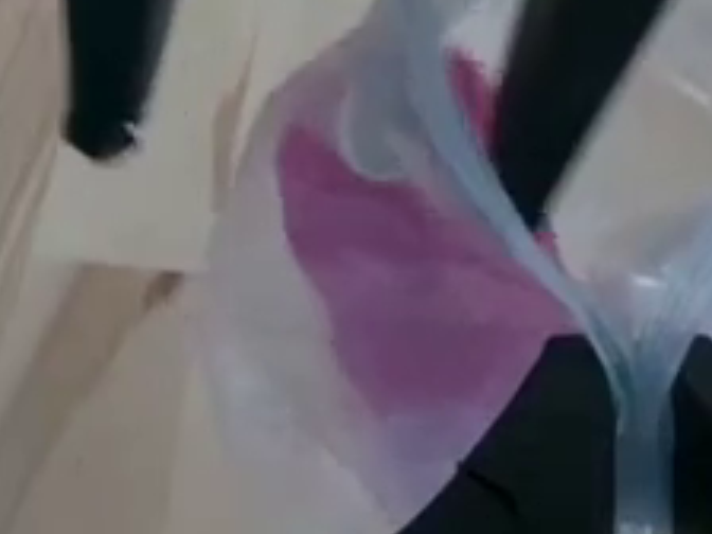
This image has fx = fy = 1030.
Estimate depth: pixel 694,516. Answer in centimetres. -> 8.7cm
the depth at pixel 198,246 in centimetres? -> 28.2cm
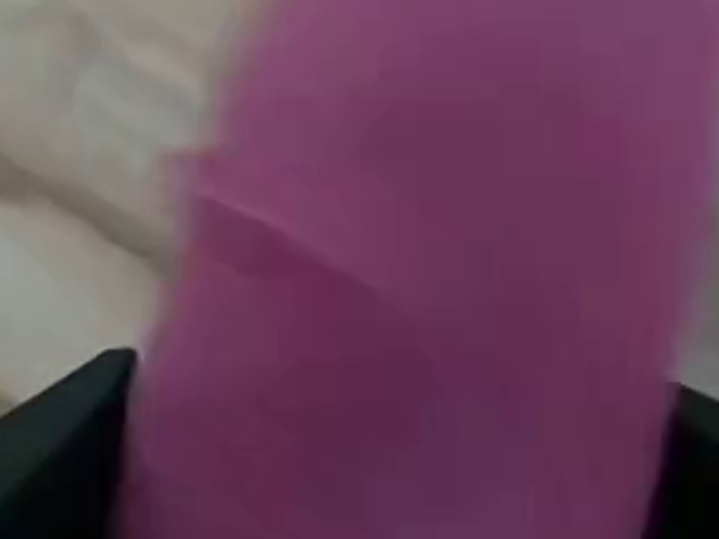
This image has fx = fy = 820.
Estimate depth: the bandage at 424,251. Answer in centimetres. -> 9.1cm
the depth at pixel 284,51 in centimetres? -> 10.4cm
